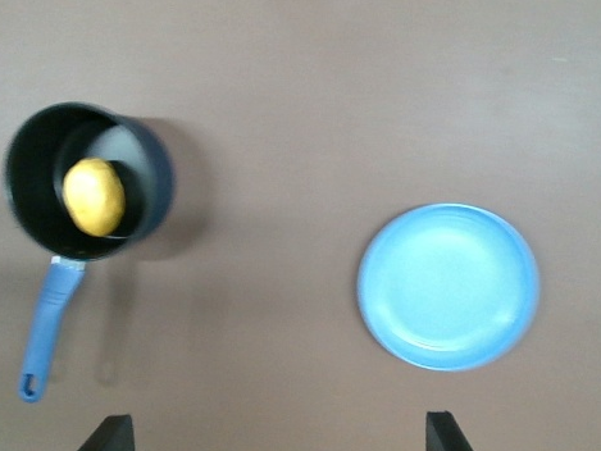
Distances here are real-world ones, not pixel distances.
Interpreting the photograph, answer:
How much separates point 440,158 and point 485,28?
0.483ft

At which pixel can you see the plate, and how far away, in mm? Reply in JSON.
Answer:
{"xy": [447, 286], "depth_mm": 576}

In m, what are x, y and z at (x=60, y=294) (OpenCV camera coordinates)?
(-0.280, 0.080, 0.583)

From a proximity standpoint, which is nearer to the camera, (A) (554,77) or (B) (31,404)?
(A) (554,77)

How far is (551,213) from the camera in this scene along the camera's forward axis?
55.8 centimetres

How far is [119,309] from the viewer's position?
640 millimetres

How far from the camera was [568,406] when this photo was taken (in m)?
0.584

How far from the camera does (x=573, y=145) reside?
0.546 metres

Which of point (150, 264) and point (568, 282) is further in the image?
point (150, 264)

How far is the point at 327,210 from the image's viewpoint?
1.935ft

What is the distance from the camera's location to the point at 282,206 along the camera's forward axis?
23.48 inches

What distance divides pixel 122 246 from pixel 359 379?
0.325 metres

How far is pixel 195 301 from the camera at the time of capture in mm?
626

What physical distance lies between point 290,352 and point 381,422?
145mm

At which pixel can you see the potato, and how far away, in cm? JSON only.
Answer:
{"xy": [94, 197], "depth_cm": 57.3}

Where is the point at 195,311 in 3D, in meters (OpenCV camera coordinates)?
(-0.133, 0.110, 0.628)

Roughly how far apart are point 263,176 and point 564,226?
13.91 inches

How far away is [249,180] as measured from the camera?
597 millimetres

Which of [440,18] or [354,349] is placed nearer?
[440,18]
